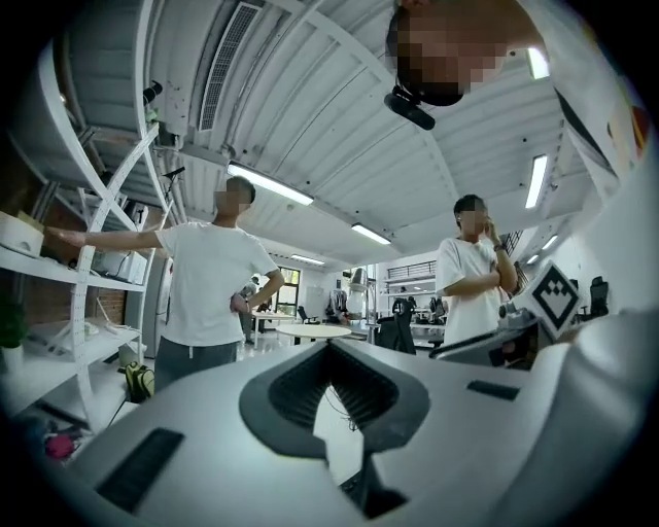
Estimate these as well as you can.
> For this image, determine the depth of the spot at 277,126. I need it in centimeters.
Around 137.8 cm.
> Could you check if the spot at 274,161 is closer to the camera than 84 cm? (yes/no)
no
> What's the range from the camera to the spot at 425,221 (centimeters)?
The camera is 299.1 cm from the spot at 425,221.
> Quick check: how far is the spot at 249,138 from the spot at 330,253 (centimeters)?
About 390.4 cm, straight-line.
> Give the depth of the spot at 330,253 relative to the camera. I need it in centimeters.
About 505.9 cm from the camera.
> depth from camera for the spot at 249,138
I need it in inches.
Its depth is about 58.5 in.
